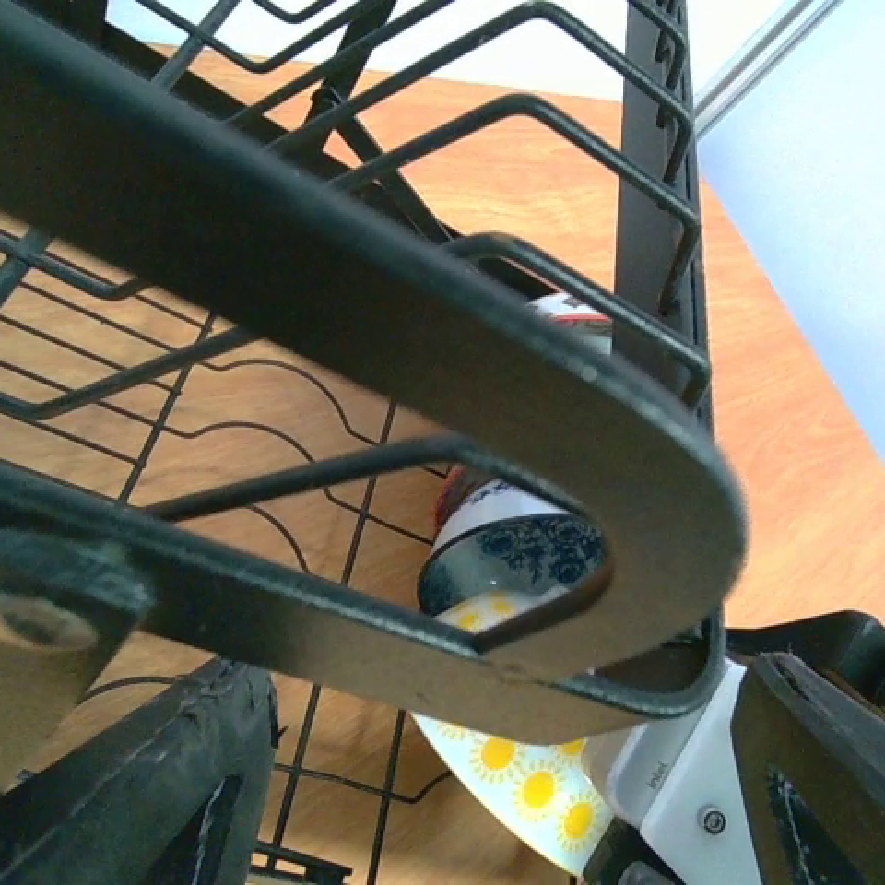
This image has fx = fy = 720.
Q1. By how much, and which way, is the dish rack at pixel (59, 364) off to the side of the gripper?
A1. Left 17.3cm

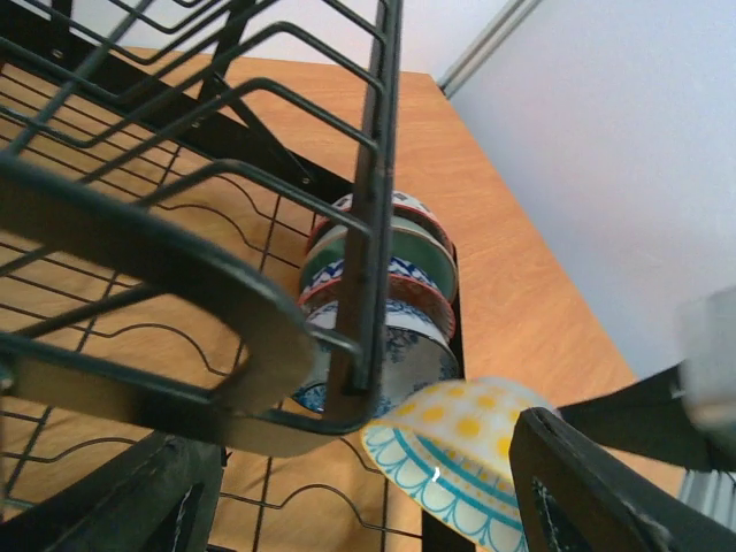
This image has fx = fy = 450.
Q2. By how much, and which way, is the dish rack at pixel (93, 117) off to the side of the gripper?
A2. Left 21.3cm

